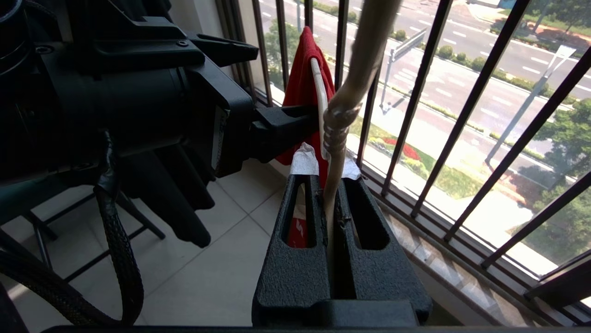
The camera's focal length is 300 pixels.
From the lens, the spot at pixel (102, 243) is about 1335 mm away.
